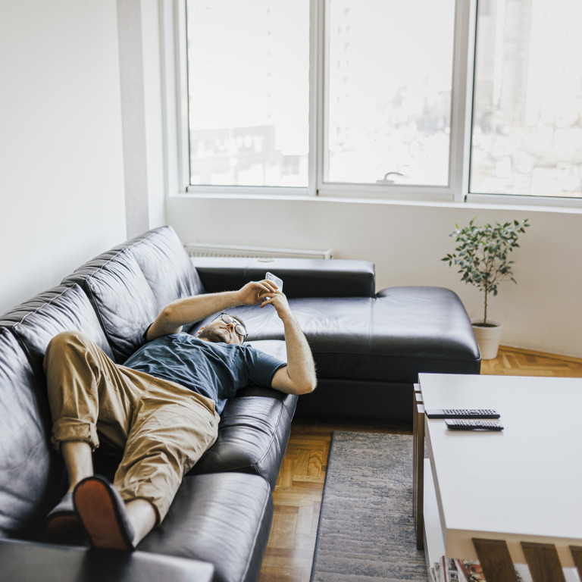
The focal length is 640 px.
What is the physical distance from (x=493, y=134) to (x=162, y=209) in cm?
224

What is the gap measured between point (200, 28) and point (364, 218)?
1.78 m

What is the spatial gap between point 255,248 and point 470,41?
6.09 ft

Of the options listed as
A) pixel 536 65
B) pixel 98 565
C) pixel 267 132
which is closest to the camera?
pixel 98 565

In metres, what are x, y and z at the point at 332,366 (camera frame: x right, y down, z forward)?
(0.18, 0.33, 2.77)

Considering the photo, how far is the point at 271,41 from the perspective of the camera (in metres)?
4.34

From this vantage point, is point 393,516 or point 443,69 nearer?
point 393,516

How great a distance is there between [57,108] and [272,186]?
189cm

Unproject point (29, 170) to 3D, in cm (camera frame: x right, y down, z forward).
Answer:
(-111, -51, 272)

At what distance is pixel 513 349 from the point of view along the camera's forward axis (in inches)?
155

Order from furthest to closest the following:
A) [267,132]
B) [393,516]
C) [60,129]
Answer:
[267,132], [60,129], [393,516]

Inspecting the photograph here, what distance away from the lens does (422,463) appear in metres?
2.02

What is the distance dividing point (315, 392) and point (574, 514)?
4.86 feet

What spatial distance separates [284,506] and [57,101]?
80.3 inches

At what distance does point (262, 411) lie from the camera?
2111mm

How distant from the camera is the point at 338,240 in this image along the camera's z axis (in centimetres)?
421

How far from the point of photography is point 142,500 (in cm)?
146

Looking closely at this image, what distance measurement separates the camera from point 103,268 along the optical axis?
2436 mm

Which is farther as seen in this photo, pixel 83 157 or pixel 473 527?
pixel 83 157

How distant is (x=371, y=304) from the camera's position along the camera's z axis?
3.24 m

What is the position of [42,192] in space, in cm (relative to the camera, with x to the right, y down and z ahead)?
(-110, -43, 283)

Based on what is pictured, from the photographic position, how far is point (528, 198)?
394cm
